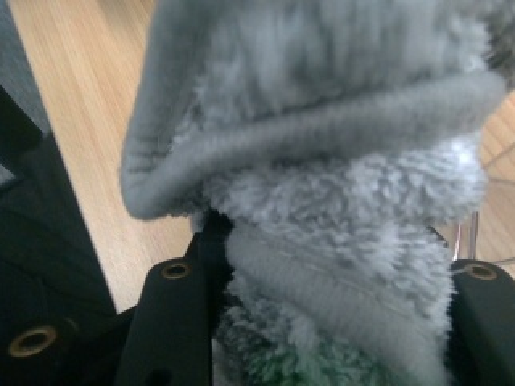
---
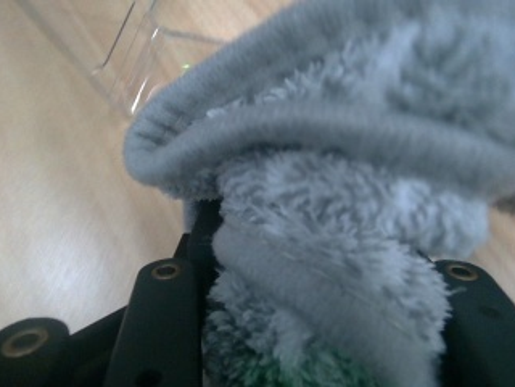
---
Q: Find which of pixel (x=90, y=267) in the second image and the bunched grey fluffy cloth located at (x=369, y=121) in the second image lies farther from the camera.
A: It would be pixel (x=90, y=267) in the second image.
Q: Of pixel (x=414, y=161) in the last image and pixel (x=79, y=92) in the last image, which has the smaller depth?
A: Pixel (x=414, y=161) in the last image, I think.
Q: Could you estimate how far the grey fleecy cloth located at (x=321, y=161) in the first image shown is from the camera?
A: Its depth is about 6.5 centimetres.
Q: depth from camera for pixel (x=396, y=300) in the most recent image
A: Looks like 6.3 centimetres.
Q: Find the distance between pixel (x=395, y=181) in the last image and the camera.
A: Looks like 6.7 centimetres.
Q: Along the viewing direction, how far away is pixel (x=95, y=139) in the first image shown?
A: It's 19.1 centimetres away.
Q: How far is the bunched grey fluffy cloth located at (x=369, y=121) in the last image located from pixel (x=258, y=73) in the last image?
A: 2.4 centimetres or so.
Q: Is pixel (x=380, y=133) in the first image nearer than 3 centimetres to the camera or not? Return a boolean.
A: False
